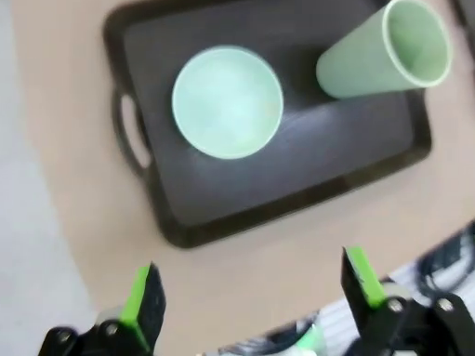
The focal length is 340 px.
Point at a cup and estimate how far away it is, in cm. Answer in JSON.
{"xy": [358, 60], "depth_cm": 31.4}
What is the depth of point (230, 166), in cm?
39.3
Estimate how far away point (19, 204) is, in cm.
101.7
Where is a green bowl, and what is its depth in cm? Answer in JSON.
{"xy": [228, 93], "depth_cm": 38.3}
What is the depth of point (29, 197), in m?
1.026
